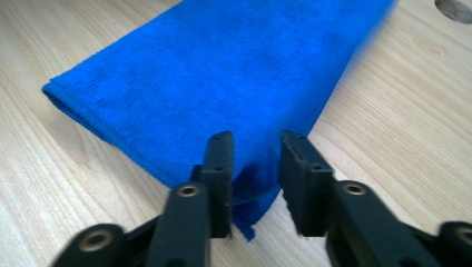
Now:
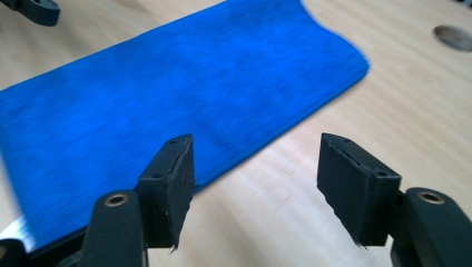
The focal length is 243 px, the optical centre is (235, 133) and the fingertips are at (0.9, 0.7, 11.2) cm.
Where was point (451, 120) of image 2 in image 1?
[460, 90]
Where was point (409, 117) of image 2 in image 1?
[422, 87]
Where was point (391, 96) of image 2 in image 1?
[403, 67]
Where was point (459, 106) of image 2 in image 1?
[466, 75]
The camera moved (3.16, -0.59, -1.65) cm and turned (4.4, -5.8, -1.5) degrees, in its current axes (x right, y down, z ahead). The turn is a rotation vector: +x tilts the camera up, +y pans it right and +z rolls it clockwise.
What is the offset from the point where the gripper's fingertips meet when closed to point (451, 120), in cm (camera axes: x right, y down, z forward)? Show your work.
Same point in image 1: (460, 90)
Lens distortion: small
Without the rotation = (460, 90) rotated by (-4.4, 5.8, 1.5) degrees = (509, 112)
Disparity in x = 509 - 451 = 58 px
Pixels from centre = 509 - 235 = 274 px
Depth = (focal length * move right - pixels from centre * move ahead) / disparity = (243 * 3.16 - 274 * (-1.65)) / 58 = (767.88 - (-452.1)) / 58 = 1219.98 / 58 = 21.0 cm
Right of the camera: about 18.9 cm
Down from the camera: about -1.1 cm
Offset = (right, down, depth) - fingertips = (18.9, -1.1, 21.0) - (0.9, 0.7, 11.2) = (18.0, -1.8, 9.8) cm
Is that point where the fingertips would close? no
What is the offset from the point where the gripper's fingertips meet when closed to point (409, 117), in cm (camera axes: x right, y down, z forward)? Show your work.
Same point in image 1: (422, 87)
Lens distortion: small
Without the rotation = (422, 87) rotated by (-4.4, 5.8, 1.5) degrees = (463, 108)
Disparity in x = 463 - 409 = 54 px
Pixels from centre = 463 - 235 = 228 px
Depth = (focal length * move right - pixels from centre * move ahead) / disparity = (243 * 3.16 - 228 * (-1.65)) / 54 = (767.88 - (-376.2)) / 54 = 1144.08 / 54 = 21.2 cm
Right of the camera = (x - centre x) * depth / focal length = (409 - 235) * 21.2 / 243 = 15.2 cm
Down from the camera = (y - centre y) * depth / focal length = (117 - 133) * 21.2 / 243 = -1.4 cm
Offset = (right, down, depth) - fingertips = (15.2, -1.4, 21.2) - (0.9, 0.7, 11.2) = (14.3, -2.1, 10.0) cm
Is that point where the fingertips would close? no
